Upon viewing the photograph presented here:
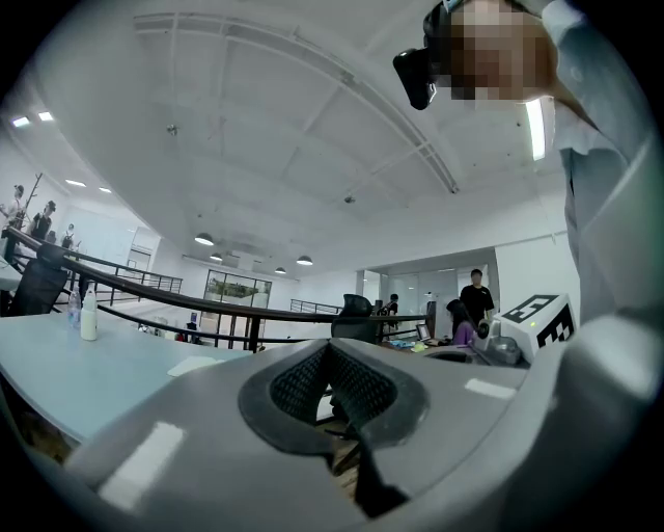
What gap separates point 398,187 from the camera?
3043mm

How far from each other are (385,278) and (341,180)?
11.921 feet

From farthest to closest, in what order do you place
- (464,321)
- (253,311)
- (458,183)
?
1. (458,183)
2. (464,321)
3. (253,311)

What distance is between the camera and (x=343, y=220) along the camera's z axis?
4.62 m

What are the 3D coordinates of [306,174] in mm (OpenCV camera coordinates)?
(-476, -1873, 3018)

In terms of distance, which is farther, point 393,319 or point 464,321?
point 393,319

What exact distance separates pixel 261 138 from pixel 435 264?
476.2cm

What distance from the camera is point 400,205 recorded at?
3421 millimetres

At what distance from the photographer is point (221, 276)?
5.38 metres

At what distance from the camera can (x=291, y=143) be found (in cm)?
232.6

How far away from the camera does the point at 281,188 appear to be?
348.1cm

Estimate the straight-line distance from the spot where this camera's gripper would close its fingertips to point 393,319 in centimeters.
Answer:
199.1

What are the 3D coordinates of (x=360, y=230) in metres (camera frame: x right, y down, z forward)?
(0.931, -0.989, 4.572)

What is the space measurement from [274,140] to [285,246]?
14.280 ft

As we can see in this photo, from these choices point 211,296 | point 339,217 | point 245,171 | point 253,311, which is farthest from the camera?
point 211,296

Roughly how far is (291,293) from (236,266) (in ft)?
8.14

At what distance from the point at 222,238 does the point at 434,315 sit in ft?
24.16

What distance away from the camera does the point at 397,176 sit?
2732 millimetres

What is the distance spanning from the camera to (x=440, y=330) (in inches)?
147.35

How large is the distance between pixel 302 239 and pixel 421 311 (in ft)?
15.85

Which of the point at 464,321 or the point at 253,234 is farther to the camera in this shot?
the point at 253,234

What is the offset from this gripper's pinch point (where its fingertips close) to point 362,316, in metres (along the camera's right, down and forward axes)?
(0.255, 0.367, 1.078)

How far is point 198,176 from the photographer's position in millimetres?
2844

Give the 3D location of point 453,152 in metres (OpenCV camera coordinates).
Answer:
(1.939, -1.730, 1.752)

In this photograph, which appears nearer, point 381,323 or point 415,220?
point 381,323

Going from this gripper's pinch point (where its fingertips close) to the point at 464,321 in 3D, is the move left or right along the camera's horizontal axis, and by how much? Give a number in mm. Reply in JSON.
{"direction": "right", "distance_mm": 1359}

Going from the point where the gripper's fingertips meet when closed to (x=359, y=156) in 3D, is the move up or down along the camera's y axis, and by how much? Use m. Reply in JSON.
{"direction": "up", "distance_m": 1.970}
